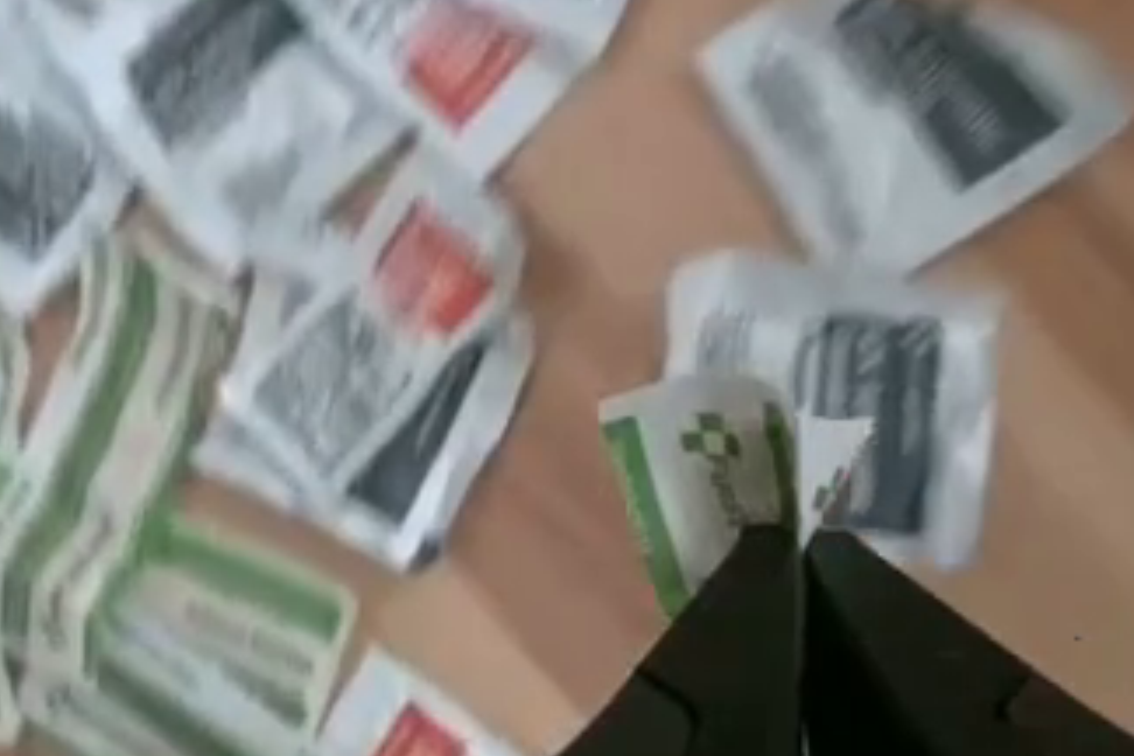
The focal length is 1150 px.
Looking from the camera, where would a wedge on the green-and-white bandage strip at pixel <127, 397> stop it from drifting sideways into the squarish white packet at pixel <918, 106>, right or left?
right
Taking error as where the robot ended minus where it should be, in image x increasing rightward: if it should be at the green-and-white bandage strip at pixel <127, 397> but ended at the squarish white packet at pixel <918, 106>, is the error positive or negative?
positive
